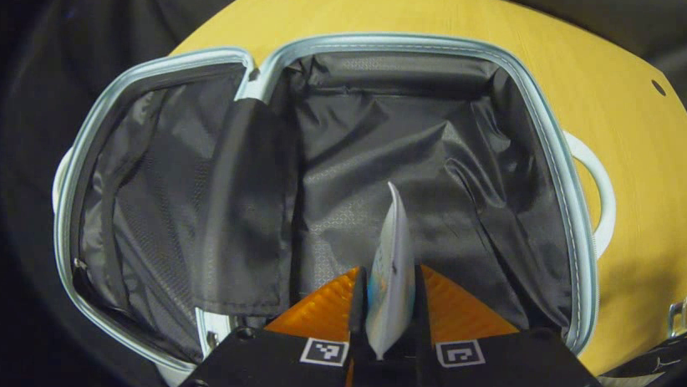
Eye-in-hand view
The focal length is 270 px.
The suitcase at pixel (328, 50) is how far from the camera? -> 20.6 cm.
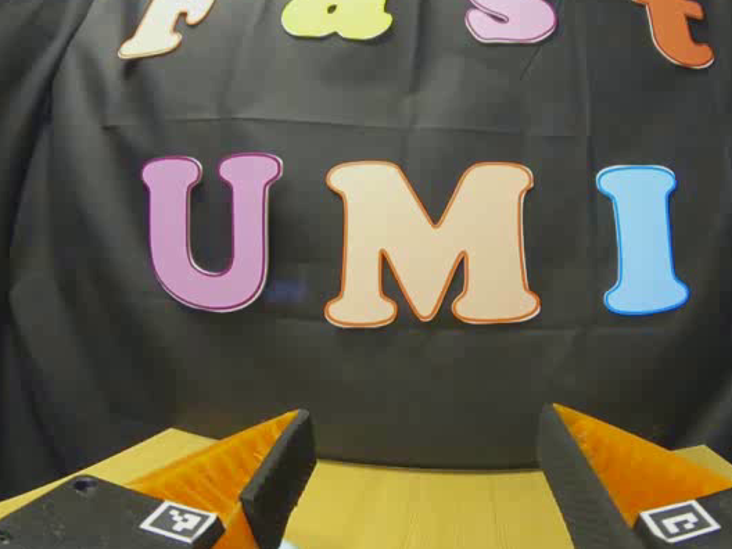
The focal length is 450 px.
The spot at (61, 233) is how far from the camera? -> 82.3 cm.
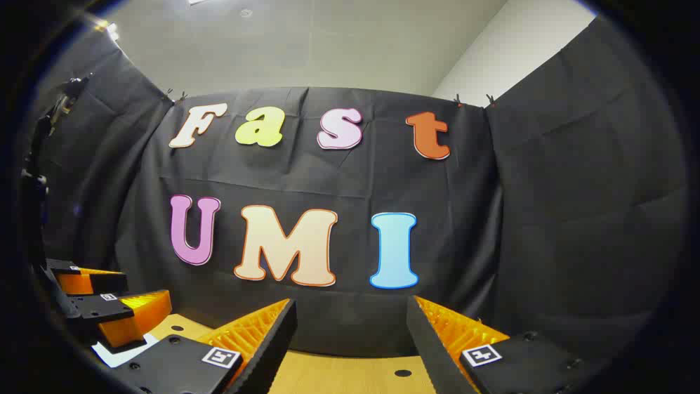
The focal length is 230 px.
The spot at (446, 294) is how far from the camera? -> 73.2 cm.
